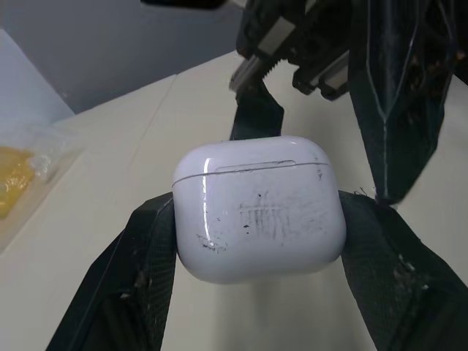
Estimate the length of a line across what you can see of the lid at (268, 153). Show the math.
Actual size ≈ 4.6 cm
Opposite edges: (178, 164), (319, 147)
Size in pixels = √((319 - 178)² + (164 - 147)²) = 142 px
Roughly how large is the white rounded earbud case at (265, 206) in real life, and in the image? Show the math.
Actual size ≈ 4.9 cm
Opposite edges: (176, 219), (338, 197)
Size in pixels = √((338 - 176)² + (219 - 197)²) = 163 px
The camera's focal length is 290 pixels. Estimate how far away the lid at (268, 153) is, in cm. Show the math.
Depth = focal length × actual size / size in pixels = 290 × 4.6 / 142 = 9.4 cm
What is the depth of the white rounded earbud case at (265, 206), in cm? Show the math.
Depth = focal length × actual size / size in pixels = 290 × 4.9 / 163 = 8.7 cm
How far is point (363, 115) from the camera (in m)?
0.07
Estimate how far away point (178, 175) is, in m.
0.09
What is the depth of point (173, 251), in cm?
8.5
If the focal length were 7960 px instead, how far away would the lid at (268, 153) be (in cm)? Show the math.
Depth = focal length × actual size / size in pixels = 7960 × 4.6 / 142 = 257.9 cm
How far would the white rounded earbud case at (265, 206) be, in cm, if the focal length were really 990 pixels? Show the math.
Depth = focal length × actual size / size in pixels = 990 × 4.9 / 163 = 29.8 cm
